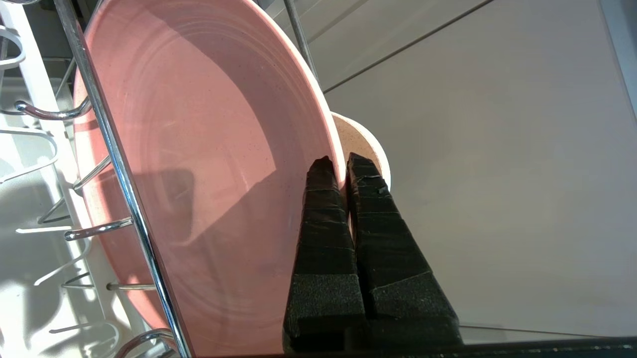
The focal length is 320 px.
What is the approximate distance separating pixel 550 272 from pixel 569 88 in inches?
6.41

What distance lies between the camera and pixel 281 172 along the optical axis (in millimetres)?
158

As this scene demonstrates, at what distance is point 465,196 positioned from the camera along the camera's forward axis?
32.9cm

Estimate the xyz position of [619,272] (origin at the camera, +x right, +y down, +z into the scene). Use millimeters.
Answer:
(246, 73, 261)

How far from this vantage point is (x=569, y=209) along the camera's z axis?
273 millimetres

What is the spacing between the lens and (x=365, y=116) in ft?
1.258

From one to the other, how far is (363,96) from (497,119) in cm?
14.6

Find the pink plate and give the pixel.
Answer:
(199, 164)

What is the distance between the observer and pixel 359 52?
368 millimetres

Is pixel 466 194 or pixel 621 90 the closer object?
pixel 621 90

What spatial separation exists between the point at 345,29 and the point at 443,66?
0.411ft

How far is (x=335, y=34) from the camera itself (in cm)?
38.2

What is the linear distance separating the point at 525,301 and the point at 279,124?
31.0 centimetres

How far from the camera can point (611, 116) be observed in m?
0.241

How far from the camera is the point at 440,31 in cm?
30.4

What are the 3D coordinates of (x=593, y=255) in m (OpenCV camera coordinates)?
(0.232, 0.060, 0.270)

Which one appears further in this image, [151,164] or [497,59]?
[497,59]
